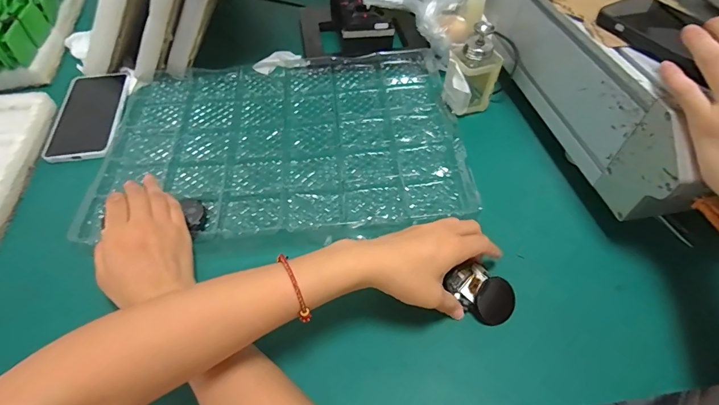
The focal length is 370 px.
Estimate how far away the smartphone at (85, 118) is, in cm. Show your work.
Edges: (126, 74), (43, 159)
Physical size across the line of sight ≈ 16.3 cm
Size in the image = √((126 − 43)² + (159 − 74)²) = 119 px
Distance from the camera = focal length × physical size / size in the image = 370 × 16.3 / 119 = 50.7 cm
